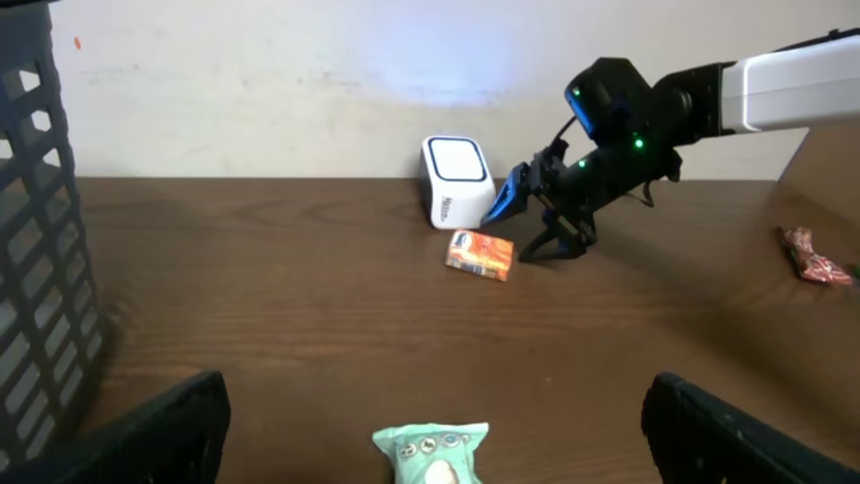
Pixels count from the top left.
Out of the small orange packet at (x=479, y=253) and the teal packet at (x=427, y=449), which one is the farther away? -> The small orange packet, by depth.
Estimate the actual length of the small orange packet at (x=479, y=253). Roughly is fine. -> I'd put the small orange packet at (x=479, y=253) at 8 cm.
